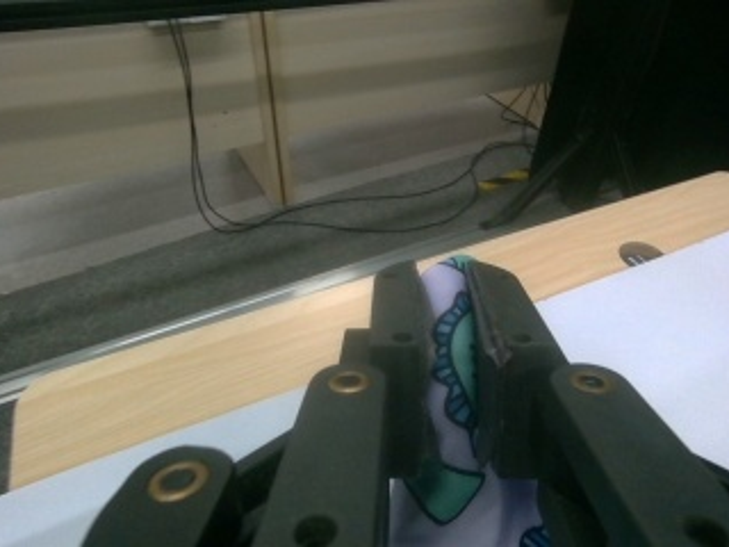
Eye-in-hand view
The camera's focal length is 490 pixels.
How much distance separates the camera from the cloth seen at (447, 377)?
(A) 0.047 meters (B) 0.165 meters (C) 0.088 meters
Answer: C
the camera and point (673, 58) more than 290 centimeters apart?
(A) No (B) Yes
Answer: A
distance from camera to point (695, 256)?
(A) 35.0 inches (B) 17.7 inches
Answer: B
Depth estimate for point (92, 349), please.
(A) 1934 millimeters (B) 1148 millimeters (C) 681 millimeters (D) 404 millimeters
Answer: B
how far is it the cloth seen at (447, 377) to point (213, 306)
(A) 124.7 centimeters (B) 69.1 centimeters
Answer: A
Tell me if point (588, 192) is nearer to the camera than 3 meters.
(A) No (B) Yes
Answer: B
